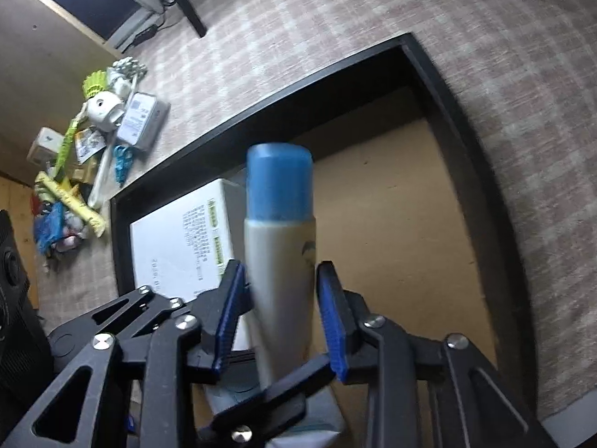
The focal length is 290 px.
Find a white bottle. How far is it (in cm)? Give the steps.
Location: (279, 221)
Edge pixels: (246, 265), (314, 265)
Size in the image = 314 − 246 = 68 px
True size ≈ 2.8 cm
Depth = focal length × true size ÷ size in the image = 290 × 2.8 ÷ 68 = 11.9 cm
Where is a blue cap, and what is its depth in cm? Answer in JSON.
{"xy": [279, 169], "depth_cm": 10.9}
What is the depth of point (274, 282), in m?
0.108
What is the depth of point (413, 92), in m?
0.195
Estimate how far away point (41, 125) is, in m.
0.439
